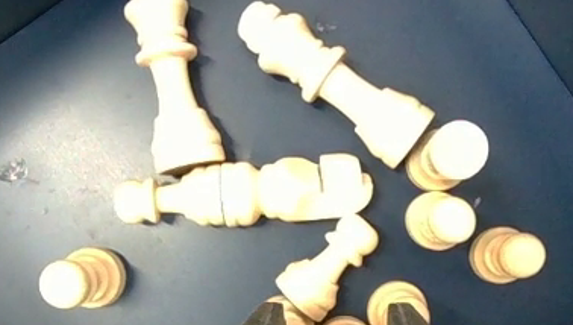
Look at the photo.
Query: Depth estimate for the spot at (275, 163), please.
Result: about 17.1 cm
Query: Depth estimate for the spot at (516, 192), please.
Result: about 17.7 cm
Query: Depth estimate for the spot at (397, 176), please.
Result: about 17.9 cm
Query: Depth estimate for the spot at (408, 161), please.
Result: about 17.4 cm
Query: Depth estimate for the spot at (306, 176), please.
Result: about 16.7 cm
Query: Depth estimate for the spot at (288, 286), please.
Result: about 16.7 cm
